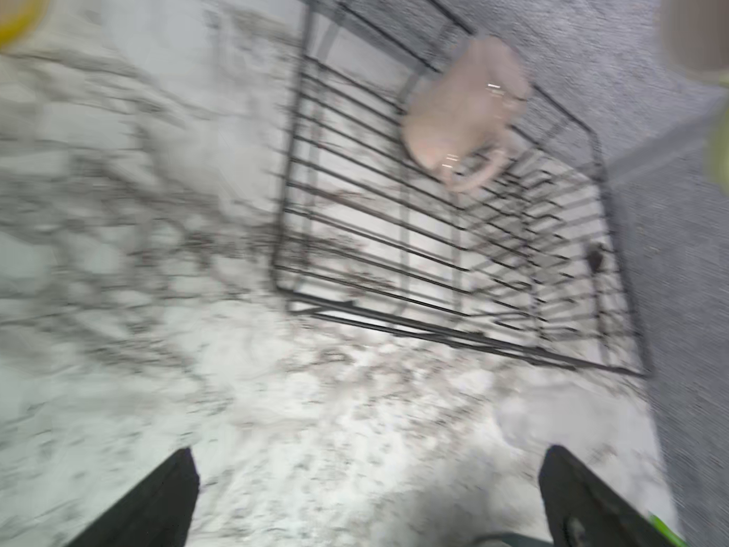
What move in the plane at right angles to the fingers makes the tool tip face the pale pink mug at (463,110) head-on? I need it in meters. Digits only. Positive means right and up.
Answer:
[+0.101, +0.060]
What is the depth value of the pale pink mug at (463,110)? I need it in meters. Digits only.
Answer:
0.349
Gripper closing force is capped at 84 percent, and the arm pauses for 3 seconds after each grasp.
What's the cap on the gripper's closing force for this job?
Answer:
84 percent
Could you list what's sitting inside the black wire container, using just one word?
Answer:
Mug
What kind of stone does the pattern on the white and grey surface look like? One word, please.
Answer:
Marble
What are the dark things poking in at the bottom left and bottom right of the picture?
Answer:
The gripper's fingers
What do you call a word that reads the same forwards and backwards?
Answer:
A palindrome
